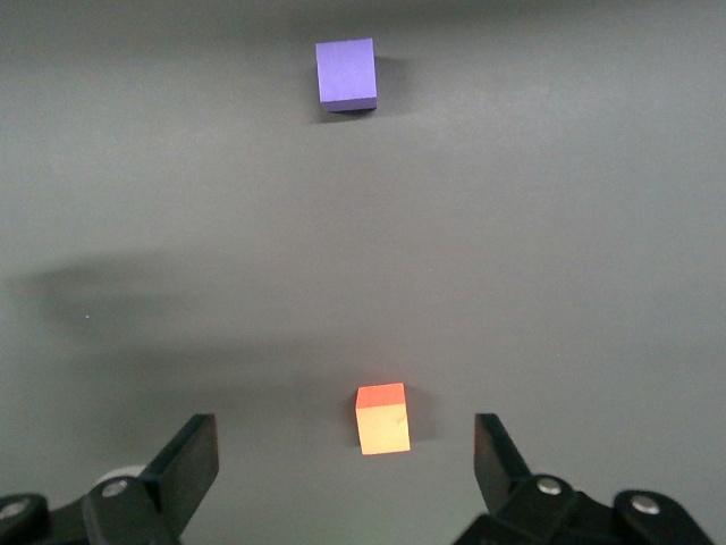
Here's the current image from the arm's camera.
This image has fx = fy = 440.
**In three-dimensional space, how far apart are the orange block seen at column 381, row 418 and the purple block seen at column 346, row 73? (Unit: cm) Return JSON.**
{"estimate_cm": 40.2}

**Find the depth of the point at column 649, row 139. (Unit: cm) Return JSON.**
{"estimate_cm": 52.4}

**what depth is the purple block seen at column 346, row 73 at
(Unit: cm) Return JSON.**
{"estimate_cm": 47.1}

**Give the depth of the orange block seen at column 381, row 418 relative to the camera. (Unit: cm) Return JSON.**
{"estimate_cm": 54.0}

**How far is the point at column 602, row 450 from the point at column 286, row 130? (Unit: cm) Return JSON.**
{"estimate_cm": 59.8}

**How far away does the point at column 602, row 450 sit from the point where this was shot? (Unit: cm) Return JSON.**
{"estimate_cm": 59.7}

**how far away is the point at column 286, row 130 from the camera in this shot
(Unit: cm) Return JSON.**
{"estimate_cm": 53.7}

